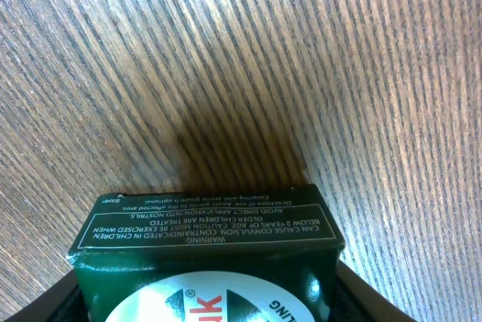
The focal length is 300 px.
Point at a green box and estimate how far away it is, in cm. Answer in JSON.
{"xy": [181, 257], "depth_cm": 6.6}
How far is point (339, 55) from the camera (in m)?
0.076
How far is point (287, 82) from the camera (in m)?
0.078
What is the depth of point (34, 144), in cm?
8.2
